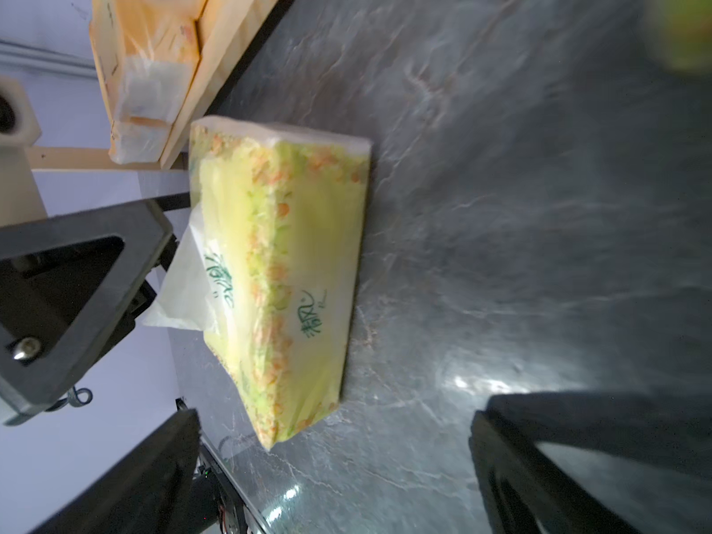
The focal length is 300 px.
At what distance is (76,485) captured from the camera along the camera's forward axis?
537mm

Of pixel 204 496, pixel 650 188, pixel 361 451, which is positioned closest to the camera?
pixel 650 188

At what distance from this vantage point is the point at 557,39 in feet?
0.23

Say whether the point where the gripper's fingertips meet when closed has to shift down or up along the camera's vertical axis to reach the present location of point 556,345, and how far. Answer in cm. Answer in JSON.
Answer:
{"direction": "up", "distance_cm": 3.1}

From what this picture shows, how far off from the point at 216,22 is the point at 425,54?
11.6 cm

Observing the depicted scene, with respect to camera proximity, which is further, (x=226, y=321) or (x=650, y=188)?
(x=226, y=321)

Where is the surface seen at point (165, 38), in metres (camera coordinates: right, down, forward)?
(-0.106, -0.117, 0.154)

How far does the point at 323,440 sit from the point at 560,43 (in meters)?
0.19

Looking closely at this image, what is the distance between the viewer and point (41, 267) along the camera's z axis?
10.3 cm

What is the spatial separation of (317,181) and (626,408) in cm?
9.7

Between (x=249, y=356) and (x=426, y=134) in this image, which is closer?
(x=426, y=134)

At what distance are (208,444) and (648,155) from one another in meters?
0.54

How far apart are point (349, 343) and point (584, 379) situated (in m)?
0.09

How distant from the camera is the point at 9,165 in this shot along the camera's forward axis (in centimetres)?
12.8

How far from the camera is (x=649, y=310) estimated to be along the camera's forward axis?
0.226 ft

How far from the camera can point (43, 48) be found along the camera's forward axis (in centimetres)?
54.1

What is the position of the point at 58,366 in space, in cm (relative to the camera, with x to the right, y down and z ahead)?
(-10.3, 3.2, 9.5)

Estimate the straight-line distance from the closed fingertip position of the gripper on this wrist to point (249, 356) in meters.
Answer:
0.05

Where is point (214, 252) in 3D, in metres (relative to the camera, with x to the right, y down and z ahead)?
(-0.062, -0.006, 0.126)

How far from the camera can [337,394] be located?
14.8cm

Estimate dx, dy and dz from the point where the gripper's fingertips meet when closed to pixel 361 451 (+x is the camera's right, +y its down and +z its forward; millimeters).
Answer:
(5, 36, 56)

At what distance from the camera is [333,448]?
0.17m

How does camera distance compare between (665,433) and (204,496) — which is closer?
(665,433)

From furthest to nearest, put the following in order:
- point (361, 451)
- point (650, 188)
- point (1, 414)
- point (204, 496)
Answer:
1. point (204, 496)
2. point (361, 451)
3. point (1, 414)
4. point (650, 188)

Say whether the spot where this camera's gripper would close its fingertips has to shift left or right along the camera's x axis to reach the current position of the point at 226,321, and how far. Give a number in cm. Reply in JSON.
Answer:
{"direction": "left", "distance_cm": 5.5}

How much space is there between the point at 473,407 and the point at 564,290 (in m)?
0.05

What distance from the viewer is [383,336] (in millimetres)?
126
